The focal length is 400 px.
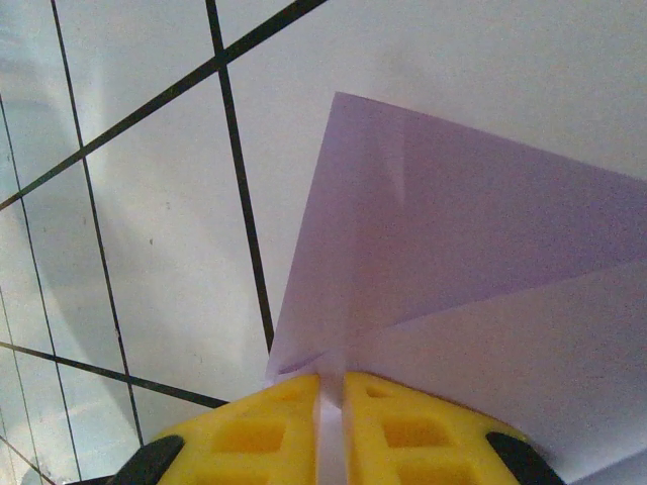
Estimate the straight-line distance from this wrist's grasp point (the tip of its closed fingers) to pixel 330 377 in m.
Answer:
0.004

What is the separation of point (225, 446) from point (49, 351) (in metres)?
0.235

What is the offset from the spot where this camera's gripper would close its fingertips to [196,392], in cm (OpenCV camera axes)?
(-4.6, 1.6, 4.5)

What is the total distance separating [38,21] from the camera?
177mm

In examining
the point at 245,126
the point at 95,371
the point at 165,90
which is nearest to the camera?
the point at 245,126

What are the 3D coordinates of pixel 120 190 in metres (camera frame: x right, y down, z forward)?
(-0.077, -0.022, 0.152)

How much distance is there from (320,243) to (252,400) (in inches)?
1.44

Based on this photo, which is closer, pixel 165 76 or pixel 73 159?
pixel 165 76

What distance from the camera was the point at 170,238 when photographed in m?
0.134

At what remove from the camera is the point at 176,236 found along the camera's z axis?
0.131 meters

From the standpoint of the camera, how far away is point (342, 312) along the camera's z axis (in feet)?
0.297

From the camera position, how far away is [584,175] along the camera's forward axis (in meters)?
0.058

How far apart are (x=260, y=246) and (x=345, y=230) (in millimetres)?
28

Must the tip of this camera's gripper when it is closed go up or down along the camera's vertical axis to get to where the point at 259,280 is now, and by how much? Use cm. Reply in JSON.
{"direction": "up", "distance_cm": 2.5}

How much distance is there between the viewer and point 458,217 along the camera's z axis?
71 millimetres

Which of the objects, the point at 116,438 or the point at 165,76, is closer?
the point at 165,76

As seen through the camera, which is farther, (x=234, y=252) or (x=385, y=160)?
(x=234, y=252)

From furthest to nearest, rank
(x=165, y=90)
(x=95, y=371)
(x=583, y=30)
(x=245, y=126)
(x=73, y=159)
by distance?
(x=95, y=371)
(x=73, y=159)
(x=165, y=90)
(x=245, y=126)
(x=583, y=30)

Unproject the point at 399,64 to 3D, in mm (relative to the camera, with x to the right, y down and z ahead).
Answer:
(14, -34, 74)

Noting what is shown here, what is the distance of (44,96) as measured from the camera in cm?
18.6

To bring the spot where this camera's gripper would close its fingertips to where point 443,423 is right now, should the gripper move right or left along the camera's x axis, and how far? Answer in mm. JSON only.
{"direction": "right", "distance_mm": 19}

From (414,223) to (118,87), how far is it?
12.2 centimetres

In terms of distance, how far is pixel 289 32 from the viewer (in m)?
0.089

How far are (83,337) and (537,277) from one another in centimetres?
21.4

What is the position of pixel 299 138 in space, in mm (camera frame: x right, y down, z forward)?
(-5, -25, 92)

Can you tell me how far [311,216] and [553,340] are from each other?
0.054m

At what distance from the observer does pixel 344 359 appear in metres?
0.092
